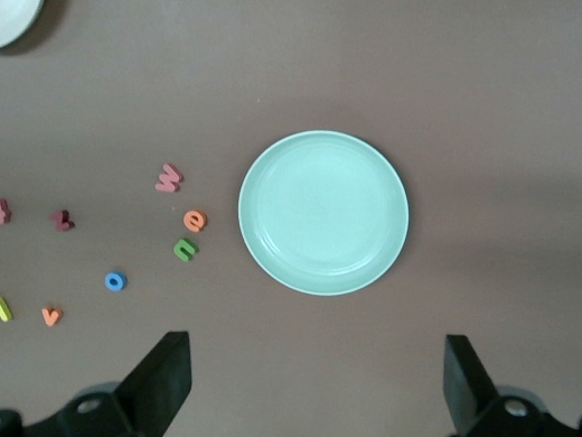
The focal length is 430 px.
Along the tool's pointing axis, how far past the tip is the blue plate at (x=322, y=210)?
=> Around 0.360 m to go.
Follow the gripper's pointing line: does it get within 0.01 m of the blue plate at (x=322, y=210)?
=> no
